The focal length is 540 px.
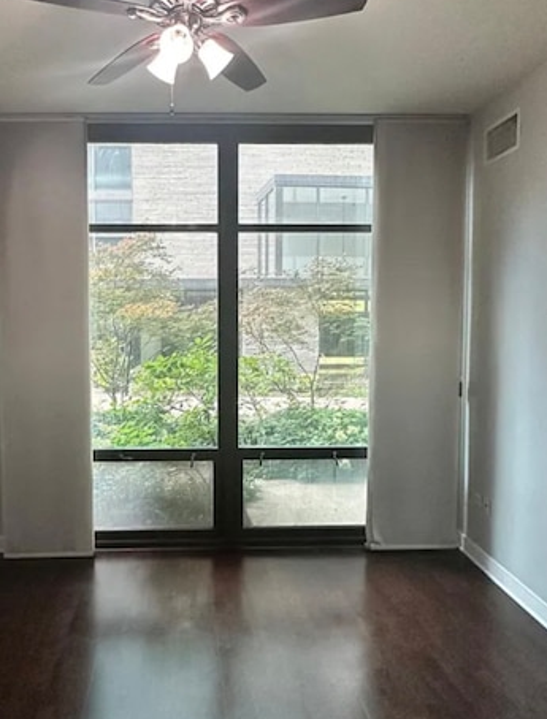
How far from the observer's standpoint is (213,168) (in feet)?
10.2

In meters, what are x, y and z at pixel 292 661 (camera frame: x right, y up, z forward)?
(0.05, -1.19, 2.23)

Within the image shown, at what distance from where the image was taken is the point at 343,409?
326cm

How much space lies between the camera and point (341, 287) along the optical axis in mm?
3232

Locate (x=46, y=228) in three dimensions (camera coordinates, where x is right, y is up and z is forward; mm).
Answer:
(-1305, 754, 2897)

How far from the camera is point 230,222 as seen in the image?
3.14 metres

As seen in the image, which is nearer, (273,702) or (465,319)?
(273,702)

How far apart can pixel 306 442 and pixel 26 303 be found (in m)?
1.84

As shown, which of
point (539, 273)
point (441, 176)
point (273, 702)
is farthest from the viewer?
point (441, 176)

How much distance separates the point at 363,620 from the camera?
103 inches

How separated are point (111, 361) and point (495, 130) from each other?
2.18m

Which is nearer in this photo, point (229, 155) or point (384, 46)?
point (384, 46)

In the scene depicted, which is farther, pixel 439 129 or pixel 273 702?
pixel 439 129

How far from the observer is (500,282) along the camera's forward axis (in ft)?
7.20

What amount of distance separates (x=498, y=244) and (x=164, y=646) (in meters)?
2.12

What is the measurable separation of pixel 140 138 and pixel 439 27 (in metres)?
1.74

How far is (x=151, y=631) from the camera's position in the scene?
93.4 inches

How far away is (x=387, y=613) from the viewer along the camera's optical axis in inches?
106

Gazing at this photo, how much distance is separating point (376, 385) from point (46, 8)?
245 centimetres

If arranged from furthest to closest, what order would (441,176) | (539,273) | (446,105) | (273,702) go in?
(441,176), (446,105), (273,702), (539,273)

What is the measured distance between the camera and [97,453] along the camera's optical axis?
3077mm

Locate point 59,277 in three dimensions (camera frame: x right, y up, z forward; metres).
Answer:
(-1.24, 0.47, 2.93)

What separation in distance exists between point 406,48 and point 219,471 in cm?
233
